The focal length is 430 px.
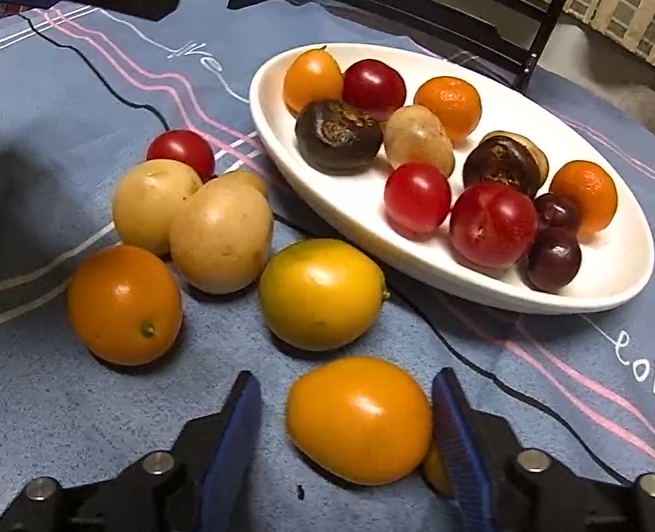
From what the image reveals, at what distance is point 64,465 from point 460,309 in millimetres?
164

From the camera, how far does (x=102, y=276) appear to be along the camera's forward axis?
0.387ft

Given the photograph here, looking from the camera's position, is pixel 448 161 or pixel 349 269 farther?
pixel 448 161

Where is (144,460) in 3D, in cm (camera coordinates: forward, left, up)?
(7.6, 3.9, -4.0)

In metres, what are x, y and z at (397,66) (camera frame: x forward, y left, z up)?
(0.308, -0.054, 0.158)

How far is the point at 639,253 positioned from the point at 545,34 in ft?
0.939

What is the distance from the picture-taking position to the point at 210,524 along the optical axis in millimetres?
69

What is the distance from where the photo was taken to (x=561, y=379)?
0.528 ft

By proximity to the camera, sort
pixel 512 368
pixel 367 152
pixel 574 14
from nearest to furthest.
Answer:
pixel 512 368, pixel 367 152, pixel 574 14

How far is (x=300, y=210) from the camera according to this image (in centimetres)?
19.8

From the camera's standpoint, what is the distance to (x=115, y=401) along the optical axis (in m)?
0.121

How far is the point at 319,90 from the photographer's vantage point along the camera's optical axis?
0.224m

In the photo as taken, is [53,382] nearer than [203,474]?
No

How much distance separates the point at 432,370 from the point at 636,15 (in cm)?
98.7

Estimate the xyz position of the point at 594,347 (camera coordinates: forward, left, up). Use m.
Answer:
(0.176, -0.130, -0.040)

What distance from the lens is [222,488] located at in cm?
8.1

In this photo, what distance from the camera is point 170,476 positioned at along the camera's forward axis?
0.072 m

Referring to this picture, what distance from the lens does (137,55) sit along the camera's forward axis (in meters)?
0.287

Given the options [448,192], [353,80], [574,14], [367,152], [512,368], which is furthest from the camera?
[574,14]

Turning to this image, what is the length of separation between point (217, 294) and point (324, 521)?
0.300 feet

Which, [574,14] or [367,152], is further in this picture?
[574,14]

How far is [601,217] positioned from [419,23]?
334 mm

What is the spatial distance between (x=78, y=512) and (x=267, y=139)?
0.493 ft
